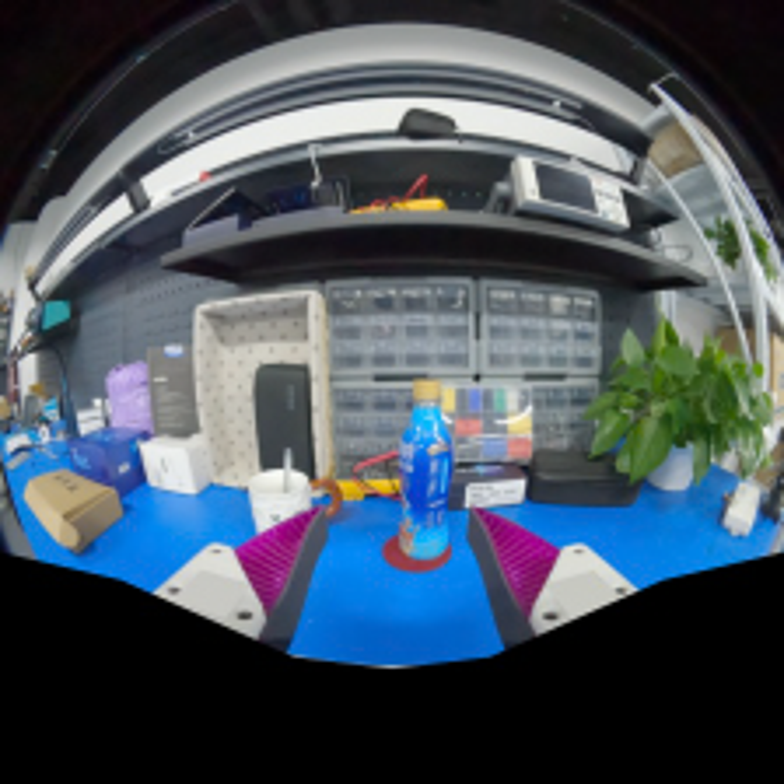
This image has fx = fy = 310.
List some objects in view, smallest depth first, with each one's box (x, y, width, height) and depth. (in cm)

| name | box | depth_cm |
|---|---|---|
| blue plastic bottle | [399, 378, 56, 182] | 29.9 |
| white cup | [248, 469, 64, 63] | 31.8 |
| red round coaster | [382, 536, 70, 38] | 34.5 |
| black case | [528, 452, 112, 56] | 41.8 |
| white box | [140, 434, 74, 60] | 44.9 |
| black case | [256, 364, 59, 116] | 47.7 |
| beige fabric basket | [192, 290, 140, 196] | 54.6 |

